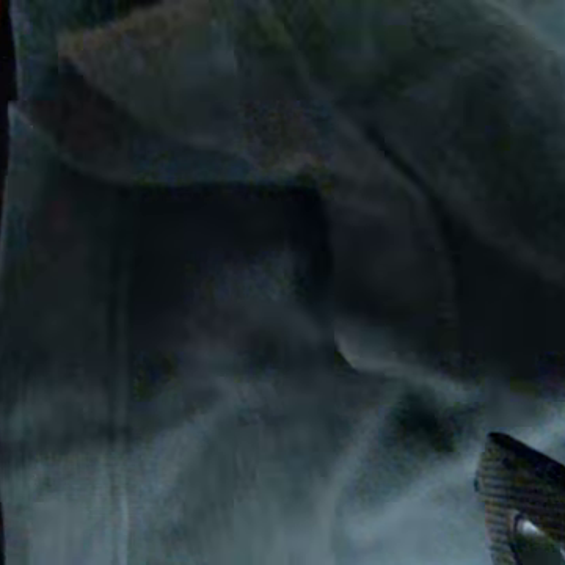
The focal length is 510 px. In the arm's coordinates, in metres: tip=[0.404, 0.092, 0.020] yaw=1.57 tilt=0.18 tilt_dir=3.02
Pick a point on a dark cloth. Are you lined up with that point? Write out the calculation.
Dark cloth: at (250, 314)
Going straight down, the gripper lands at: (230, 463)
Offset right in the picture ≈ 0.003 m
Offset up in the picture ≈ 0.027 m
Picture right, in the arm's axes = (cos(yaw), sin(yaw)) = (cos(1.57), sin(1.57)) = (0.001, 1.000)
Picture up, in the arm's axes = (-sin(yaw), cos(yaw)) = (-1.000, 0.001)
Move = offset right * picture right + offset up * picture up = 0.003 * (0.001, 1.000) + 0.027 * (-1.000, 0.001) = (-0.027, 0.003) m
Goal = tip + move = (0.404, 0.092) + (-0.027, 0.003) = (0.377, 0.095) m
Distance to move = sqrt((-0.027)^2 + 0.003^2) = 0.027 m
Lined up (within 0.02 m)? 0.027 >= 0.02, so no
